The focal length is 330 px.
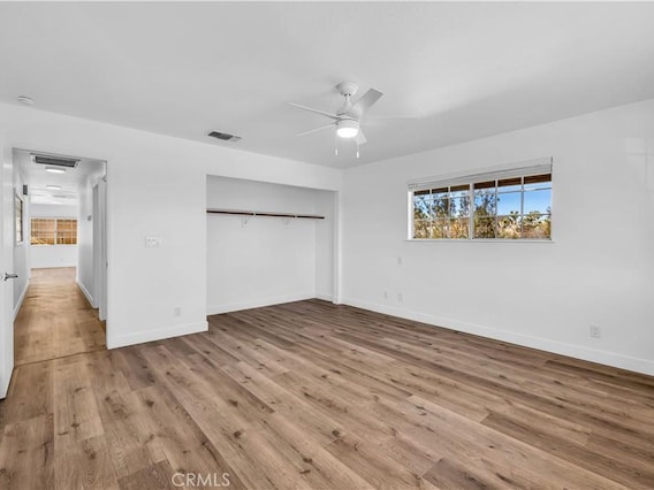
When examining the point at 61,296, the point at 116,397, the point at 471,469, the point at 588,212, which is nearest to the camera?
the point at 471,469

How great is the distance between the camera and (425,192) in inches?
199

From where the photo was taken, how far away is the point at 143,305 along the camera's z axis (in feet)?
13.4

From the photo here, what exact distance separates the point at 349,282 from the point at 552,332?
10.7ft

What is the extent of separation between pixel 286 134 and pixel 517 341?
3.74 meters

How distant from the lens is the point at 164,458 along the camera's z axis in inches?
76.7

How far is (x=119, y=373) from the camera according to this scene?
10.4 ft

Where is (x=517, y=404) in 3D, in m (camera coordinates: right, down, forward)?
(1.47, 1.23, 2.55)

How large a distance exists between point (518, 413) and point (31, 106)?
5.03 m

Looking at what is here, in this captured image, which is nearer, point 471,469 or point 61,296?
point 471,469

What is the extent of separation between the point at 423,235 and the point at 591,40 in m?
3.21

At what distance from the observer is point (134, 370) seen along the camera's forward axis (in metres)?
3.22

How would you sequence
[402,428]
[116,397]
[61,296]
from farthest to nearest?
1. [61,296]
2. [116,397]
3. [402,428]

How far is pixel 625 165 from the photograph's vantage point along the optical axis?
3.20m

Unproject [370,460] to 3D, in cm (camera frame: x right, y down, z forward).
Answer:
(25, 124, 192)

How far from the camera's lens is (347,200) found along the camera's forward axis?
20.3 feet

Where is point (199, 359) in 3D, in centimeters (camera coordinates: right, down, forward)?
(-133, 120, 351)

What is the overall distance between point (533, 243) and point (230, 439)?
12.1 feet

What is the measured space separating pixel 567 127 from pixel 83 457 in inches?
196

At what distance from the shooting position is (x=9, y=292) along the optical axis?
9.53 ft

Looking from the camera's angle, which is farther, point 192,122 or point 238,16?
point 192,122

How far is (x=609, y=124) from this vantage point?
10.8 ft

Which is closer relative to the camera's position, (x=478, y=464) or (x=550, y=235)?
(x=478, y=464)
